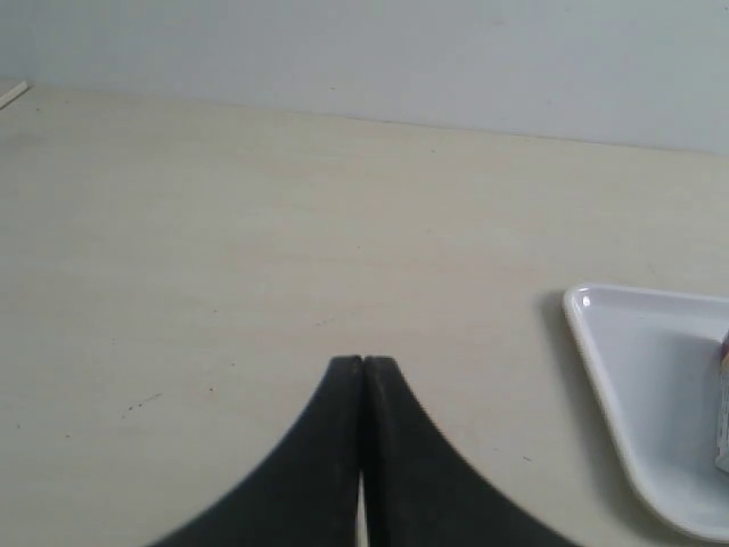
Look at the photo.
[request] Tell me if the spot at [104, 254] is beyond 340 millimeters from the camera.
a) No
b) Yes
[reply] b
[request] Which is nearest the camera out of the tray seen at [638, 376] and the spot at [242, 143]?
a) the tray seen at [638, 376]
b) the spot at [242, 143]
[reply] a
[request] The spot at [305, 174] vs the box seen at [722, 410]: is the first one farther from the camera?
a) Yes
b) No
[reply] a
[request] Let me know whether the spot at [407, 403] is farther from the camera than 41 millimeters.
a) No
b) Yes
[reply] b
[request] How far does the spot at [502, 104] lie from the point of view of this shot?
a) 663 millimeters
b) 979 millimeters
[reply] a
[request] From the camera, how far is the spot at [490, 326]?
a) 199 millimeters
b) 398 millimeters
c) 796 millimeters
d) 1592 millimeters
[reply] b
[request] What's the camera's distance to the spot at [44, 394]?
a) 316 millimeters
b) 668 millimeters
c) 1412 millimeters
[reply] a
